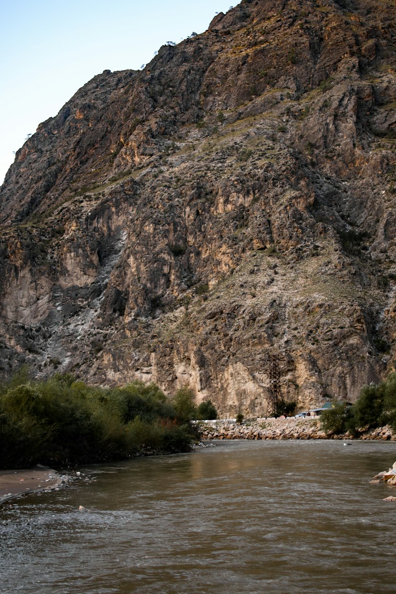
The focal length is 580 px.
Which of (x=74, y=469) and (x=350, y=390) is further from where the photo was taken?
(x=350, y=390)

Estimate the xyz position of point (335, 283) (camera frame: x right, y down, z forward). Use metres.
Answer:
(18.01, -1.78, 74.90)

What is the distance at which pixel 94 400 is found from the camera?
1536 inches

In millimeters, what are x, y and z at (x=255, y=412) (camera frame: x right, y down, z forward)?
(7279, 14745, 73018)

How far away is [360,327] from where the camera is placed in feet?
227

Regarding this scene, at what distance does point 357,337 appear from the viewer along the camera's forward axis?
68.8 m

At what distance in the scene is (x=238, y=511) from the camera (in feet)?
48.2

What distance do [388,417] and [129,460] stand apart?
68.7ft

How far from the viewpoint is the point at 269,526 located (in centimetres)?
1252

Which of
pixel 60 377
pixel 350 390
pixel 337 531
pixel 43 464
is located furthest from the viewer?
pixel 350 390

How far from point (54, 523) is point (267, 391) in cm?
6037

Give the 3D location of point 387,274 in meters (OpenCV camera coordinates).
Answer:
(25.96, -3.04, 78.27)

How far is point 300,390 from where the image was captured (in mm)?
70181

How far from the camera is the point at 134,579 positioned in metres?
8.78

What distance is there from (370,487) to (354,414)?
32634mm

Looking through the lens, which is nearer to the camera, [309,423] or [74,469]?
[74,469]

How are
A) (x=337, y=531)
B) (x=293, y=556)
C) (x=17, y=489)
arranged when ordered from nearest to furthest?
(x=293, y=556) < (x=337, y=531) < (x=17, y=489)

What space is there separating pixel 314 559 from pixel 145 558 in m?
2.92

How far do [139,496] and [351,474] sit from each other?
8.76m

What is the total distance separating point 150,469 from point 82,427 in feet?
17.0

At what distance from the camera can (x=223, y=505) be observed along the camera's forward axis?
15.8 m

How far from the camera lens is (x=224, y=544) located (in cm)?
1105

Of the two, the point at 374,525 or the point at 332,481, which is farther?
the point at 332,481
